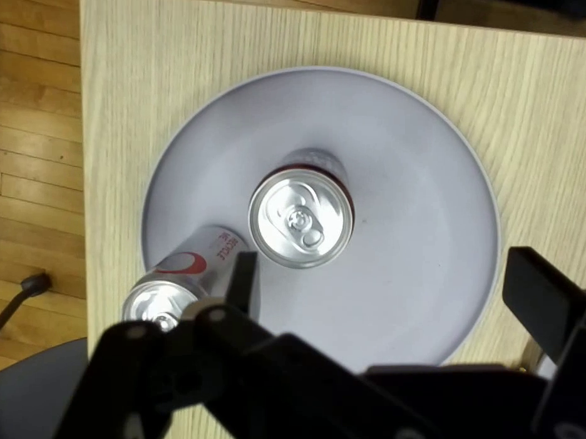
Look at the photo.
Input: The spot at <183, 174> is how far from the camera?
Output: I'd say 34.0 cm.
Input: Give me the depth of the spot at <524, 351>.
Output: Maybe 36.1 cm.
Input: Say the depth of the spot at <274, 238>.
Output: 24.3 cm.
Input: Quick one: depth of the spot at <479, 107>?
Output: Looks like 31.8 cm.
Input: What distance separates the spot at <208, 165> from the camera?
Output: Somewhere near 34.0 cm.
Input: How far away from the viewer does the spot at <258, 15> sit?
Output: Estimated at 31.4 cm.
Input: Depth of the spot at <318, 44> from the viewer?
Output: The depth is 31.6 cm.
